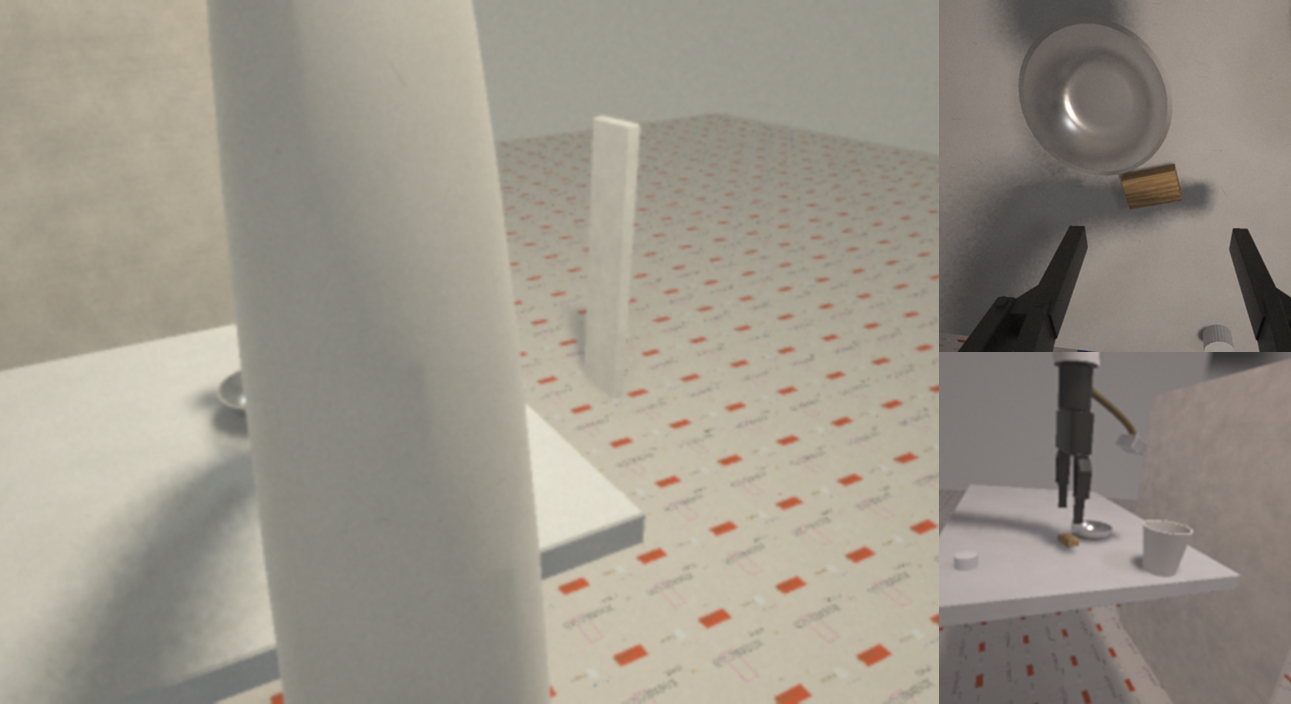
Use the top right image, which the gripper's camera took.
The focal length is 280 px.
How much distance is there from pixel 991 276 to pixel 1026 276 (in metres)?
0.036

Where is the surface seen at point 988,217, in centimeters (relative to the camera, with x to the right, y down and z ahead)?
(-10.6, 3.6, 26.3)

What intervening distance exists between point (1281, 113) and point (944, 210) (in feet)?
0.929

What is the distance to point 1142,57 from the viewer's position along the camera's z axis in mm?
160

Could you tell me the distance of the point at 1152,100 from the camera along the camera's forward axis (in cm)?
17.7

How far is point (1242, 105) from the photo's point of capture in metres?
0.173

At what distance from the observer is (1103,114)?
0.637ft

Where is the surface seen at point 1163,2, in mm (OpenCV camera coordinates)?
(29, -102, 160)

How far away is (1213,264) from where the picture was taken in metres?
0.236

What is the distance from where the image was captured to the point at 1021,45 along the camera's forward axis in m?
0.191

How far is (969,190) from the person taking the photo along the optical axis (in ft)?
0.831

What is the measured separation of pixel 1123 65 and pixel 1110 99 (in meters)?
0.023

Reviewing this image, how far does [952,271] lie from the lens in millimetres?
303

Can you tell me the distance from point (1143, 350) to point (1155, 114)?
0.268 m

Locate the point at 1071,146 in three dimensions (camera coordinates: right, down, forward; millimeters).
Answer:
(-28, -20, 197)

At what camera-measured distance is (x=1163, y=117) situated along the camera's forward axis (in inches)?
6.59
